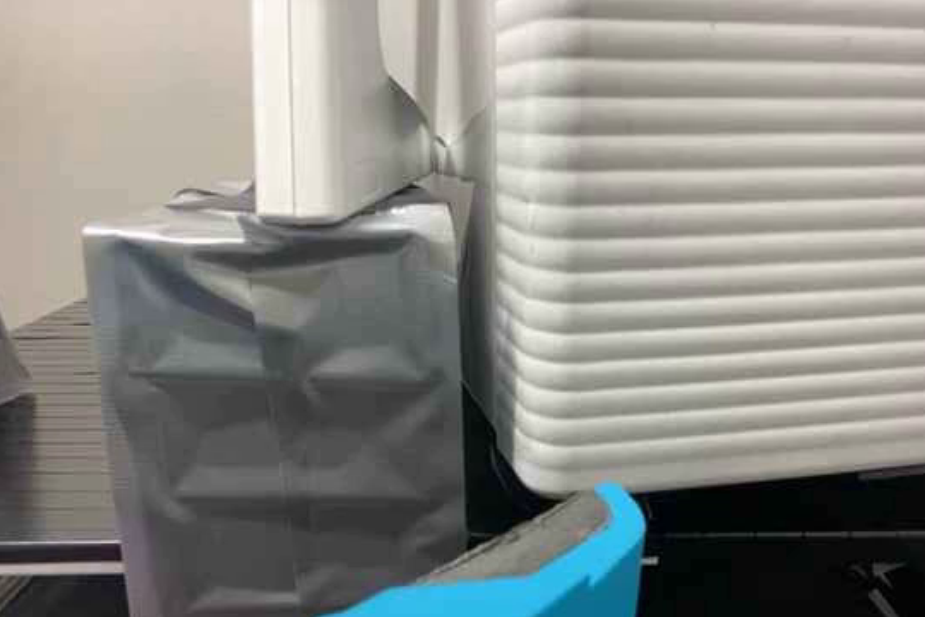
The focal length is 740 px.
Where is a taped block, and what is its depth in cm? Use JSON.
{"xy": [273, 408], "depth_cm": 20.0}
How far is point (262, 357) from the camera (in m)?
0.194
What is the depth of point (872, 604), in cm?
48.3
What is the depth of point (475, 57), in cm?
21.5
